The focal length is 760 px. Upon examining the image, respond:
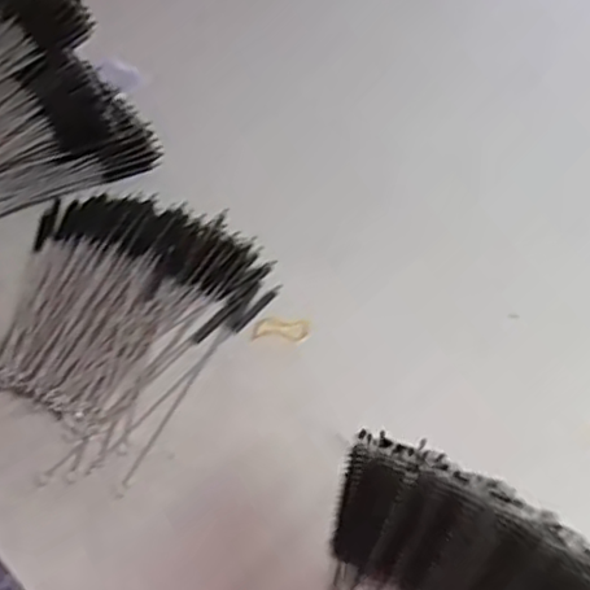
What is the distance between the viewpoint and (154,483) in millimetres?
514

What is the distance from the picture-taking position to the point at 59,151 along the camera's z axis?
0.67 m

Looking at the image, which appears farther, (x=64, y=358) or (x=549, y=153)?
(x=549, y=153)

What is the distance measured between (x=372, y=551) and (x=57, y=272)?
40.2 cm

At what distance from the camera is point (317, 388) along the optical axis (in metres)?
0.54

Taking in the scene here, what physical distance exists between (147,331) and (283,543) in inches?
7.78

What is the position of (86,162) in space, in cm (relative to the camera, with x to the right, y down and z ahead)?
(-19.2, -12.1, 69.0)

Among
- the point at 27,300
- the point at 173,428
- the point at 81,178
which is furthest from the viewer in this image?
the point at 81,178

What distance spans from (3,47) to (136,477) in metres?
0.41

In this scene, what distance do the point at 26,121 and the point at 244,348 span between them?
0.29 metres

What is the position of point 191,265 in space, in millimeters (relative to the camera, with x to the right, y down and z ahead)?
(-84, -24, 614)

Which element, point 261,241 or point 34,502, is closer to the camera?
point 34,502

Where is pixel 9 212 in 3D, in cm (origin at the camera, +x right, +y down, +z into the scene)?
(-26.3, -7.6, 69.3)

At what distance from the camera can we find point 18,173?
0.68 meters

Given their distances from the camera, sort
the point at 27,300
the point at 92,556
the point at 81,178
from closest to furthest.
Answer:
the point at 92,556
the point at 27,300
the point at 81,178

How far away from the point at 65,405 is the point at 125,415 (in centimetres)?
4.5

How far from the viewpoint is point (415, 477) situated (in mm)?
324

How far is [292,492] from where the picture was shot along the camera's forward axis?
499mm

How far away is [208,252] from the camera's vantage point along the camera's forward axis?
61.7cm

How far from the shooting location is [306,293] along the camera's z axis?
0.60 metres

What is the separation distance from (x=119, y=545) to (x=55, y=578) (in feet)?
0.14

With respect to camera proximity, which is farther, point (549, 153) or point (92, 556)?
point (549, 153)

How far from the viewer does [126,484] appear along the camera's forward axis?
0.51 meters
